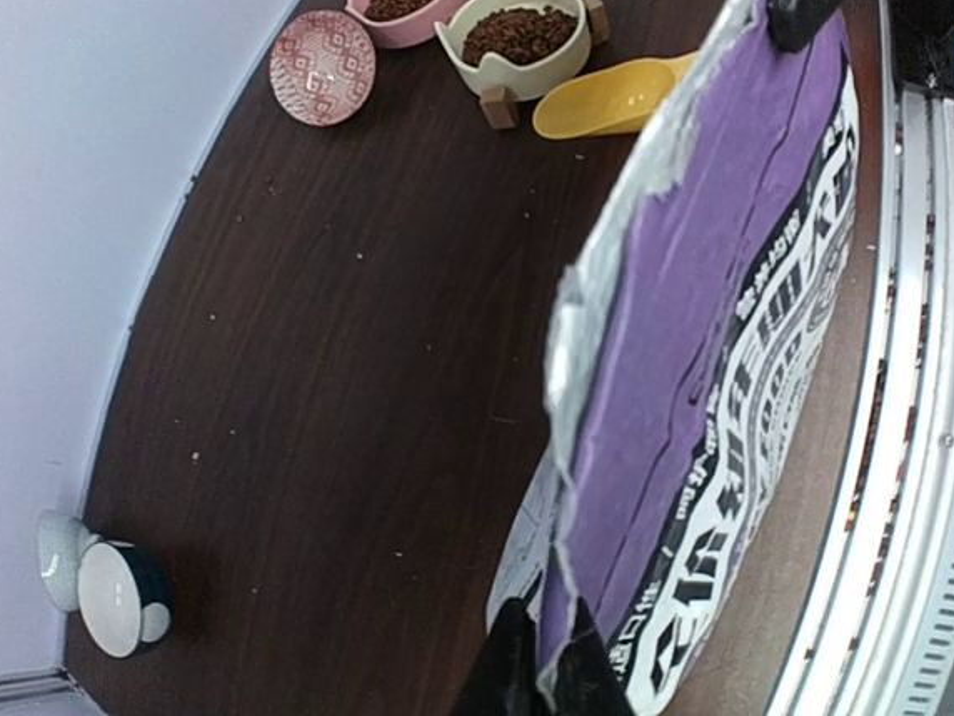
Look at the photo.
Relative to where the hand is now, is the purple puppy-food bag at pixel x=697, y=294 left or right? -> right
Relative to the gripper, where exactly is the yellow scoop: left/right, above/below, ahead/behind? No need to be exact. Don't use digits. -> right by fifty-five millimetres, up by eighty-four millimetres, forward by three hundred seventy-five millimetres
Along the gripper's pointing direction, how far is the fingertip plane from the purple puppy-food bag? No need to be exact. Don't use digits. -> thirty-two millimetres
